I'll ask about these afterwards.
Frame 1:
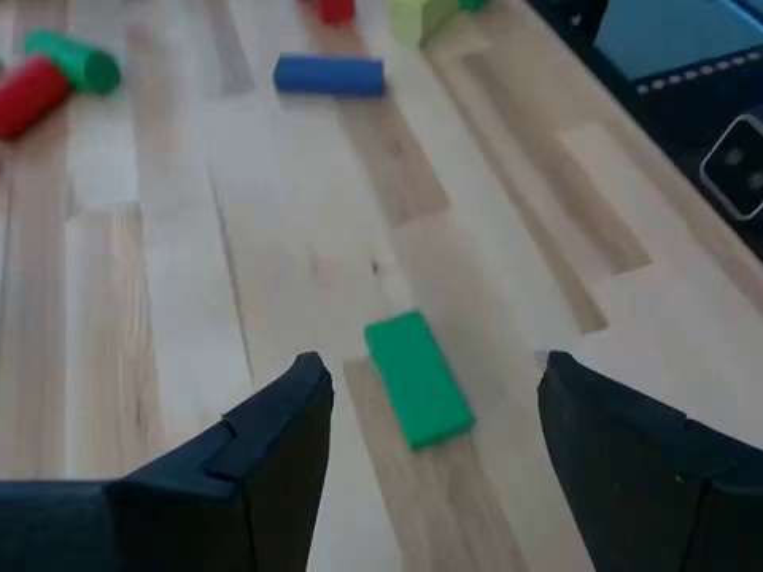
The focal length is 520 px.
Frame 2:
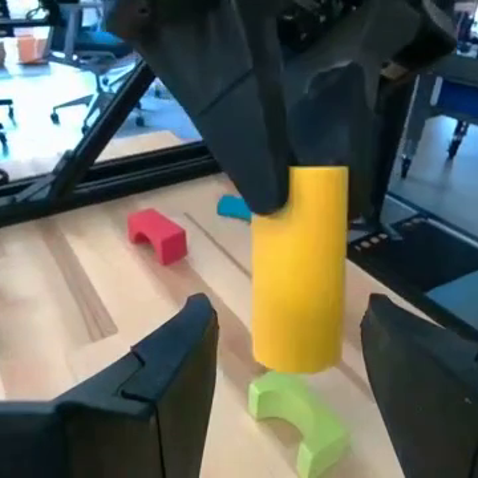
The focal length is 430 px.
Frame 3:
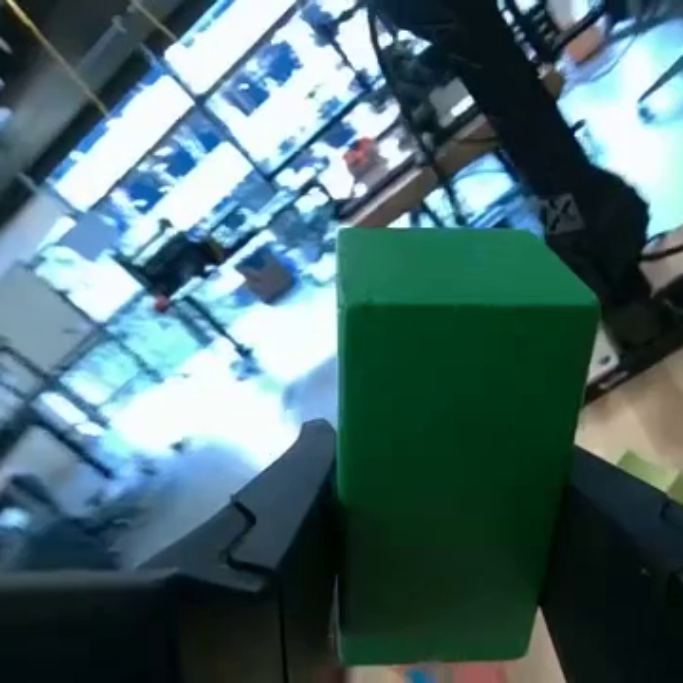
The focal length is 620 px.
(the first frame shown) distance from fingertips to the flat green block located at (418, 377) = 12.4 centimeters
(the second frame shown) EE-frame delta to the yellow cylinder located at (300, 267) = Right 0.5 centimeters, up 0.7 centimeters and forward 1.8 centimeters
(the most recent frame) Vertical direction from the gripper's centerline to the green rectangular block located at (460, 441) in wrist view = Up
